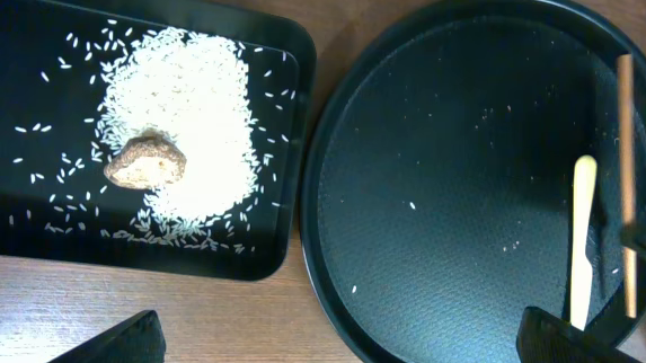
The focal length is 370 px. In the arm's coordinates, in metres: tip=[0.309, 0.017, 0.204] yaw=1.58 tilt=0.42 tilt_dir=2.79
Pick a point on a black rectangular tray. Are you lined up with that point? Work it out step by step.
Black rectangular tray: at (28, 23)
Where the gripper would land: (303, 225)
Error right in the image ≈ -0.197 m
Error up in the image ≈ 0.148 m
Image right, in the arm's axes = (cos(yaw), sin(yaw)) = (cos(1.58), sin(1.58)) = (-0.009, 1.000)
Image up, in the arm's axes = (-sin(yaw), cos(yaw)) = (-1.000, -0.009)
Move = error right · image right + error up · image up = -0.197 · (-0.009, 1.000) + 0.148 · (-1.000, -0.009) = (-0.146, -0.198) m
Goal = tip + move = (0.309, 0.017) + (-0.146, -0.198) = (0.163, -0.181) m
Length of the move = √((-0.146)² + (-0.198)²) = 0.246 m
Lined up (within 0.02 m)? 0.246 ≥ 0.02, so no
